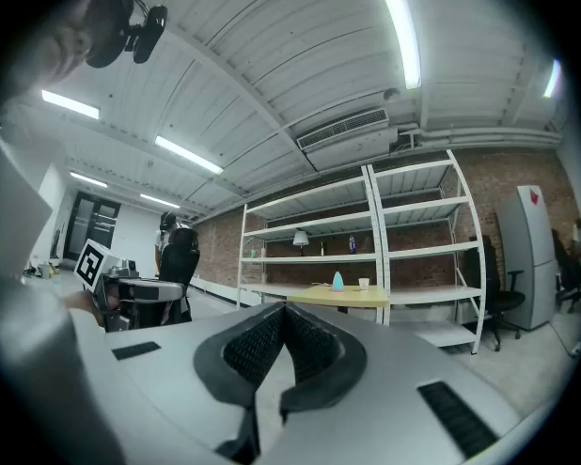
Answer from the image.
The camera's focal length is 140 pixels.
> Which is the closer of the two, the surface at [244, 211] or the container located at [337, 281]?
the container located at [337, 281]
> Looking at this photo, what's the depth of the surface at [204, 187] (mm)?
roughly 3342 mm
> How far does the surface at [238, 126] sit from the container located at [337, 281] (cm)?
roughly 238 cm
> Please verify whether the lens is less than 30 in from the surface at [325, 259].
no
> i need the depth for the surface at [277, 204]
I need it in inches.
roughly 83 in
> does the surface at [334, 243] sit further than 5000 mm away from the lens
no
